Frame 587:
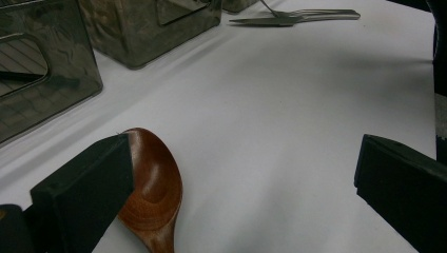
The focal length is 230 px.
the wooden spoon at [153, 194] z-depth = 13.5 centimeters
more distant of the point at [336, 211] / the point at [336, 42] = the point at [336, 42]
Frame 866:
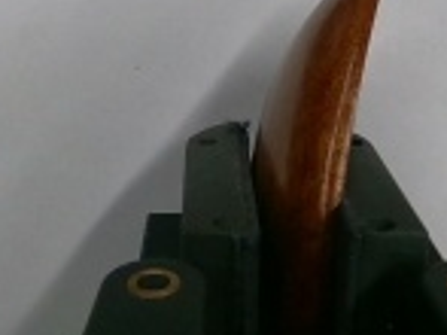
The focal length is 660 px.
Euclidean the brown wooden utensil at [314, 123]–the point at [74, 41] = 6.2 centimeters
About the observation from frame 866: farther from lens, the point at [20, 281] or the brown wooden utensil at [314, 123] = the point at [20, 281]
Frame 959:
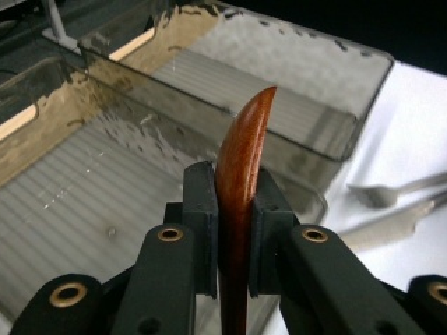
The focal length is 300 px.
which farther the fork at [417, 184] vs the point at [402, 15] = the point at [402, 15]
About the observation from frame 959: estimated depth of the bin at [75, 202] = 25.5 centimeters
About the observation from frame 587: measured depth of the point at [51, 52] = 14.7 centimeters
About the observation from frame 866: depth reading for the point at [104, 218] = 11.6 centimeters
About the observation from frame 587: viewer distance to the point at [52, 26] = 14.1 centimeters
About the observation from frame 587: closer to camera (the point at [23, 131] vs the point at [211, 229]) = the point at [211, 229]
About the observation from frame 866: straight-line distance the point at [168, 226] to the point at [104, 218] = 3.0 centimeters
